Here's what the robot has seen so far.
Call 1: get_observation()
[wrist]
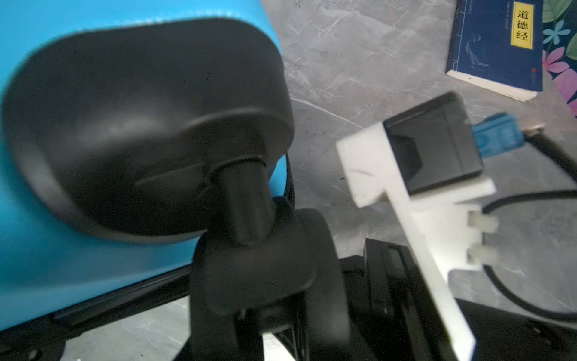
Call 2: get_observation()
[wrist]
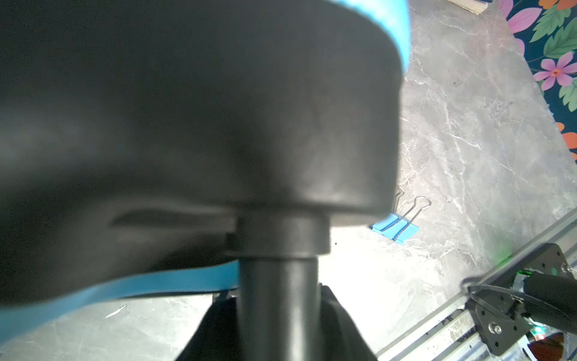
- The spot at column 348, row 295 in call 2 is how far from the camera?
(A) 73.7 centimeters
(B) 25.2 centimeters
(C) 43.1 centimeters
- B
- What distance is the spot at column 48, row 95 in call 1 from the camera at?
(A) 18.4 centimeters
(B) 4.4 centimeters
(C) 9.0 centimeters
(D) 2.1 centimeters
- B
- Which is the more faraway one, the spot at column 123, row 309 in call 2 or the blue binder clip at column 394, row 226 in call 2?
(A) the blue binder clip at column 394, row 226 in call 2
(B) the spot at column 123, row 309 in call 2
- A
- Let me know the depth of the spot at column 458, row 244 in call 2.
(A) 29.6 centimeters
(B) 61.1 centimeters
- A
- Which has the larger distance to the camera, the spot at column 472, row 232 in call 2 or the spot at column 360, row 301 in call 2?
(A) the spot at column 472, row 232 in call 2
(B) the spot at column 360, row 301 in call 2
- A
